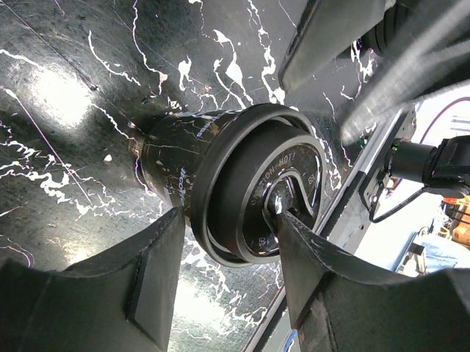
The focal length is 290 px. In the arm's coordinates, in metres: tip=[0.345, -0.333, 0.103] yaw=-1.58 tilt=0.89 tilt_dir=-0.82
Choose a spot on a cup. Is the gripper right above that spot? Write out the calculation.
Cup: pixel (176, 169)
Spot straight below the gripper: (232, 215)
Gap right in the image ≈ -0.016 m
Gap up in the image ≈ 0.023 m
Image right, in the arm's axes = (cos(yaw), sin(yaw)) = (cos(-1.58), sin(-1.58)) = (-0.009, -1.000)
Image up, in the arm's axes = (-sin(yaw), cos(yaw)) = (1.000, -0.009)
Move = gap right × image right + gap up × image up = -0.016 × (-0.009, -1.000) + 0.023 × (1.000, -0.009) = (0.023, 0.016) m
New position = tip + move = (0.345, -0.333) + (0.023, 0.016) = (0.368, -0.317) m
Length of the move = √(0.023² + 0.016²) = 0.028 m
Lined up (within 0.02 m)? 0.028 ≥ 0.02, so no
